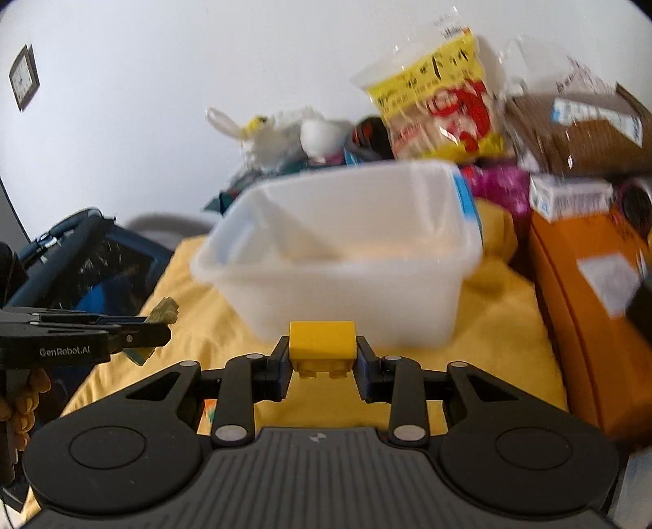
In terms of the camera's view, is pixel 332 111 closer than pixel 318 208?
No

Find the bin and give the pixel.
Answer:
(346, 301)

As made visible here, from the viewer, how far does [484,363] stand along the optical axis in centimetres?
26.1

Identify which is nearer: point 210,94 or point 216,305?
point 216,305

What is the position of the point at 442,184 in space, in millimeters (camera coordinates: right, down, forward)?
(133, -102, 317)

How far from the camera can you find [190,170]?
0.812 m

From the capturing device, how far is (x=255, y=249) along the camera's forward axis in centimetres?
38.4

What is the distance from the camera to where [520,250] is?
384 mm

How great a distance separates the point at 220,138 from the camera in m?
0.728

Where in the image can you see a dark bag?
[94,264]

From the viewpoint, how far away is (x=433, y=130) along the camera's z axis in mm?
430

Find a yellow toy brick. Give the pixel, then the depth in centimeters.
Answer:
[321, 345], 12.1 centimeters

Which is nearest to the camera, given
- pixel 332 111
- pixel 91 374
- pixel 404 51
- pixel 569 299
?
pixel 569 299

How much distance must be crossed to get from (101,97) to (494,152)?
109.3 centimetres

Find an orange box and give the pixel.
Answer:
[591, 305]

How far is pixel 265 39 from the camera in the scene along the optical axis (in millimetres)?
521

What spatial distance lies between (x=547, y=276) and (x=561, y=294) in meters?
0.050

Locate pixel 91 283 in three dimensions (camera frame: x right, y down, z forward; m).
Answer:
(-0.614, 0.025, 0.628)

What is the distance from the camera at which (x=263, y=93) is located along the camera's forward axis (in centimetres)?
61.8

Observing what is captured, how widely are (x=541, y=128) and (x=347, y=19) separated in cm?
44.0

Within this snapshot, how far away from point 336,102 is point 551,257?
0.535m
